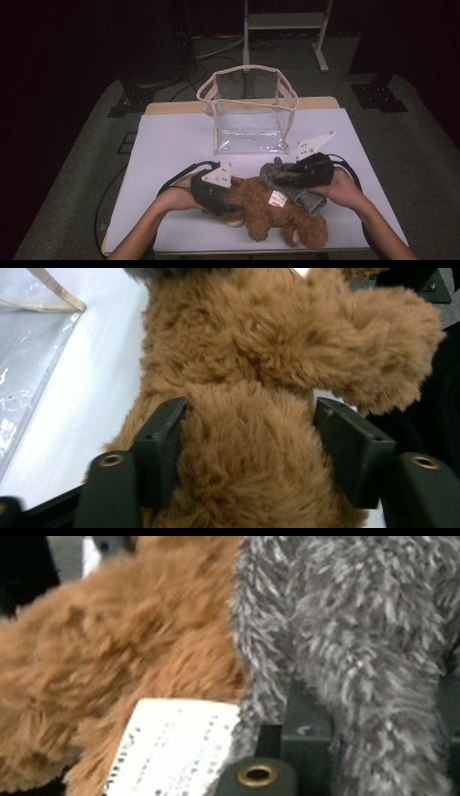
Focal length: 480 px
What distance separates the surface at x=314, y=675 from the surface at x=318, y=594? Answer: About 0.017 m
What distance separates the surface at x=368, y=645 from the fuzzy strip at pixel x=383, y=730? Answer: About 0.017 m
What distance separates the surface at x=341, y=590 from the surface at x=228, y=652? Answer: About 0.080 m
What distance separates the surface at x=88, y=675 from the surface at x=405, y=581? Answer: About 0.118 m
